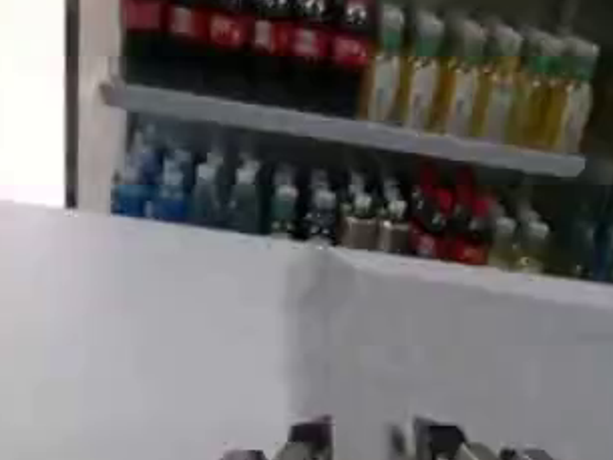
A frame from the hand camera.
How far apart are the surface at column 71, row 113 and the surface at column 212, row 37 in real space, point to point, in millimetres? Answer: Estimated: 268 millimetres.
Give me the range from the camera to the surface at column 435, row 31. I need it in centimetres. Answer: It's roughly 118.1 centimetres from the lens.
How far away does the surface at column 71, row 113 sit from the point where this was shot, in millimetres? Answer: Roughly 1109 millimetres.
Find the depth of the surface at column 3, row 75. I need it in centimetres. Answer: The camera is 179.0 centimetres from the surface at column 3, row 75.
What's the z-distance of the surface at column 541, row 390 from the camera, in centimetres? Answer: Roughly 36.1 centimetres.
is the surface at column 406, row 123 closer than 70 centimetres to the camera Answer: No
